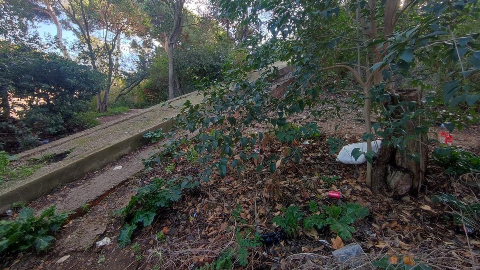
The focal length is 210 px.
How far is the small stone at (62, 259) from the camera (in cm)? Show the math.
Edges: (56, 263), (69, 254)
Physical size ≈ 12.6 cm
Size in the image = √((69 - 56)² + (263 - 254)²) = 16 px
Depth = focal length × physical size / size in the image = 210 × 12.6 / 16 = 165.4 cm
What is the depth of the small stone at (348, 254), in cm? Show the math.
Edges: (332, 253), (364, 253)
Physical size ≈ 20.1 cm
Size in the image = 364 - 332 = 32 px
Depth = focal length × physical size / size in the image = 210 × 20.1 / 32 = 131.9 cm
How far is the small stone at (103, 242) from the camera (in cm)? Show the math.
Edges: (96, 246), (110, 238)
Physical size ≈ 13.9 cm
Size in the image = √((110 - 96)² + (246 - 238)²) = 16 px
Depth = focal length × physical size / size in the image = 210 × 13.9 / 16 = 182.4 cm
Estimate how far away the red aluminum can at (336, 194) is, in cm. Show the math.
Edges: (327, 193), (342, 195)
Physical size ≈ 12.7 cm
Size in the image = √((342 - 327)² + (195 - 193)²) = 15 px
Depth = focal length × physical size / size in the image = 210 × 12.7 / 15 = 177.8 cm
